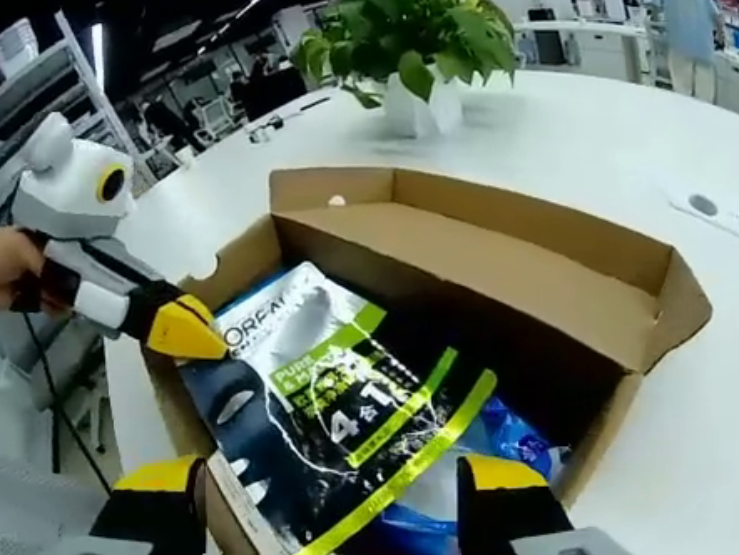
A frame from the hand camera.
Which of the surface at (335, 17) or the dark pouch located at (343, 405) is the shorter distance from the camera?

the dark pouch located at (343, 405)

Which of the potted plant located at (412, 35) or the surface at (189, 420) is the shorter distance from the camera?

the surface at (189, 420)

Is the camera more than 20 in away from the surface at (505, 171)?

no

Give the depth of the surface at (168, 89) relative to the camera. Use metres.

4.649 m

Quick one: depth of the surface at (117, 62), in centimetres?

374.8 cm

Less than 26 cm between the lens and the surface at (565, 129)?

no

